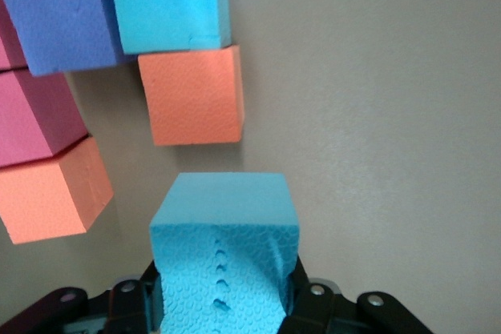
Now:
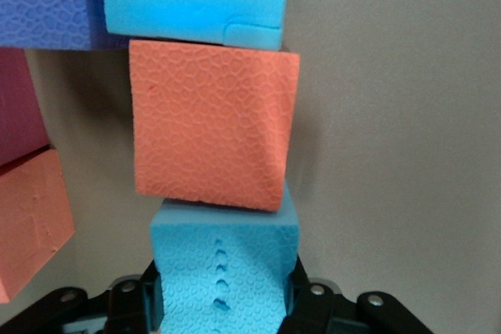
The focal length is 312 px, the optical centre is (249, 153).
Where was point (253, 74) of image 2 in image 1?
[208, 63]
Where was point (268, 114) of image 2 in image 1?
[221, 85]
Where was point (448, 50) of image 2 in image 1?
[339, 28]
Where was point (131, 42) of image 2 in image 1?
[139, 56]
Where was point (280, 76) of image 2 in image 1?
[223, 62]
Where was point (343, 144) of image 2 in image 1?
[285, 101]
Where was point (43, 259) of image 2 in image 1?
[98, 209]
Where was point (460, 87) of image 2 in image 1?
[353, 50]
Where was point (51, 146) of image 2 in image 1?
[90, 135]
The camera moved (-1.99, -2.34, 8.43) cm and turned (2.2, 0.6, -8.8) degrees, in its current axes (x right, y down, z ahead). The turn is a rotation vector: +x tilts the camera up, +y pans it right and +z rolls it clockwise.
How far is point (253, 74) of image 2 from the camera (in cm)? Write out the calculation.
Same point in image 1: (208, 63)
Lens distortion: small
With the camera's turn undone = (208, 63) rotated by (-2.2, -0.6, 8.8) degrees = (218, 70)
Disparity in x = 218 - 253 = -35 px
Pixels from centre = 218 - 249 = -31 px
Depth = (focal length * move right - pixels from centre * move ahead) / disparity = (312 * (-1.99) - (-31) * 8.43) / (-35) = (-620.88 - (-261.33)) / (-35) = -359.55 / (-35) = 10.3 cm
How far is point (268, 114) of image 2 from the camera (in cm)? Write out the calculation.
Same point in image 1: (221, 85)
Lens distortion: small
With the camera's turn undone = (221, 85) rotated by (-2.2, -0.6, 8.8) degrees = (228, 94)
Disparity in x = 228 - 268 = -40 px
Pixels from centre = 228 - 249 = -21 px
Depth = (focal length * move right - pixels from centre * move ahead) / disparity = (312 * (-1.99) - (-21) * 8.43) / (-40) = (-620.88 - (-177.03)) / (-40) = -443.85 / (-40) = 11.1 cm
